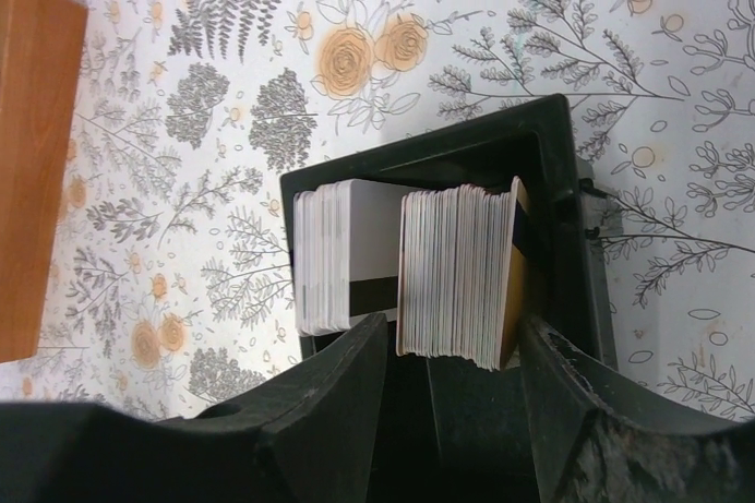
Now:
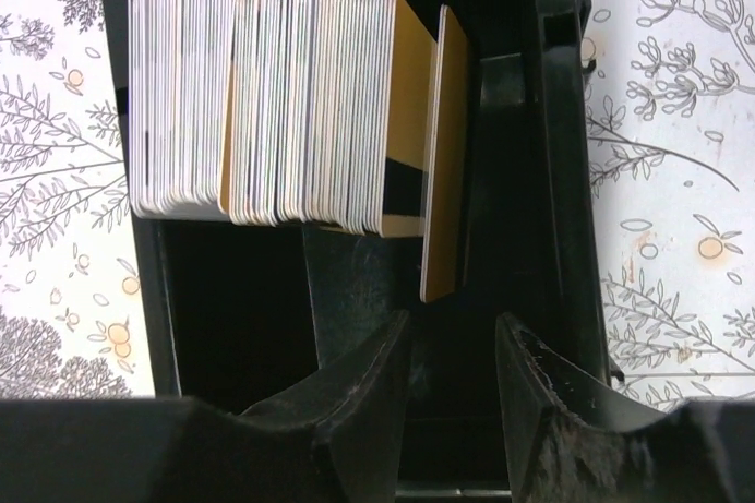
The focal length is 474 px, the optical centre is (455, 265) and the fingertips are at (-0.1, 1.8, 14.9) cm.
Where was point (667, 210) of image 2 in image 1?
[735, 300]
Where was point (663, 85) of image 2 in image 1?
[723, 184]
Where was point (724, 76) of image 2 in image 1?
out of view
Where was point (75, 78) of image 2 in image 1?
[274, 205]
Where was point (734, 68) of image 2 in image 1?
out of view
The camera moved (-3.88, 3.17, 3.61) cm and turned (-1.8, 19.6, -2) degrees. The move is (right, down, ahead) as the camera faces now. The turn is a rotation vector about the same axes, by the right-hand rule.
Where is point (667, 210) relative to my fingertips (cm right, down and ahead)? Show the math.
Same point in image 1: (735, 300)
Lens distortion: small
Corrected for the turn = (735, 300) rotated by (1.8, -19.6, 2) degrees = (546, 287)
Shift in x = 546 - 667 = -121 px
Pixels from centre = 546 - 455 = 91 px
Depth = (focal length * move right - pixels from centre * move ahead) / shift = (474 * (-3.88) - 91 * 3.61) / (-121) = (-1839.12 - 328.51) / (-121) = -2167.63 / (-121) = 17.9 cm
Right of the camera = (x - centre x) * depth / focal length = (667 - 455) * 17.9 / 474 = 8.0 cm
Down from the camera = (y - centre y) * depth / focal length = (210 - 265) * 17.9 / 474 = -2.1 cm
Offset = (right, down, depth) - fingertips = (8.0, -2.1, 17.9) - (-0.1, 1.8, 14.9) = (8.1, -3.9, 3.0) cm
Would closing now pinch that exact spot? no
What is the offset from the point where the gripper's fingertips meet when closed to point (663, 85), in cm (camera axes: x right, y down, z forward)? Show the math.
Same point in image 1: (723, 184)
Lens distortion: small
Corrected for the turn = (723, 184) rotated by (1.8, -19.6, 2) degrees = (541, 185)
Shift in x = 541 - 663 = -122 px
Pixels from centre = 541 - 455 = 86 px
Depth = (focal length * move right - pixels from centre * move ahead) / shift = (474 * (-3.88) - 86 * 3.61) / (-122) = (-1839.12 - 310.46) / (-122) = -2149.58 / (-122) = 17.6 cm
Right of the camera = (x - centre x) * depth / focal length = (663 - 455) * 17.6 / 474 = 7.7 cm
Down from the camera = (y - centre y) * depth / focal length = (85 - 265) * 17.6 / 474 = -6.7 cm
Offset = (right, down, depth) - fingertips = (7.7, -6.7, 17.6) - (-0.1, 1.8, 14.9) = (7.8, -8.5, 2.7) cm
Would closing now pinch that exact spot? no
